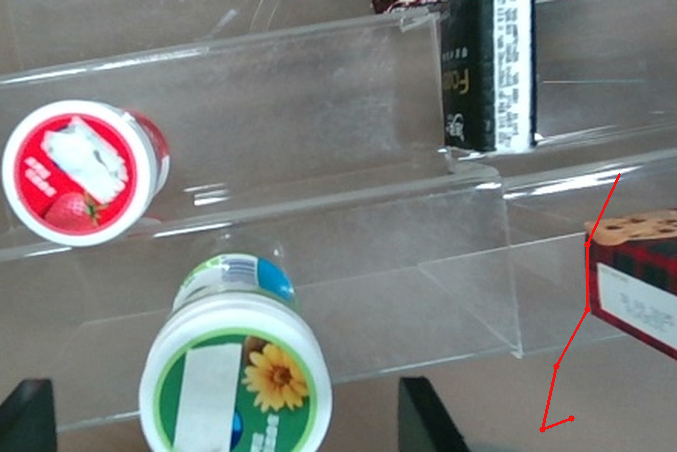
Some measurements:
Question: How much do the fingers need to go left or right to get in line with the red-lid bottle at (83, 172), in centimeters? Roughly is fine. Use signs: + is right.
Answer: -6

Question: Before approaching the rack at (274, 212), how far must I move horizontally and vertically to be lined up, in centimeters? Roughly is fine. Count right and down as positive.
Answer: (+1, -3)

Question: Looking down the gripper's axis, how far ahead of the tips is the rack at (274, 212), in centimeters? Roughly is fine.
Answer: 10

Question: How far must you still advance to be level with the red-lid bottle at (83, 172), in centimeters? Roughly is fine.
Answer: 7

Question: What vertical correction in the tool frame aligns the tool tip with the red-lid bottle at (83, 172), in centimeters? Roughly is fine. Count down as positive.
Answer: -5

